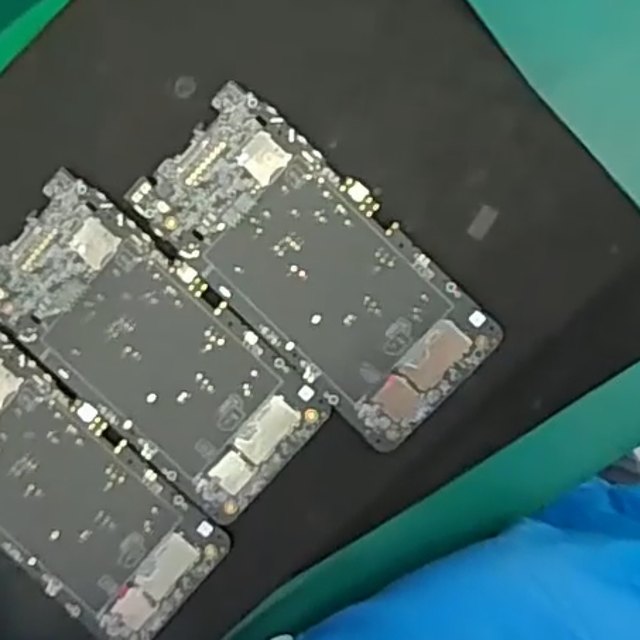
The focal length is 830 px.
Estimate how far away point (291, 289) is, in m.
0.344
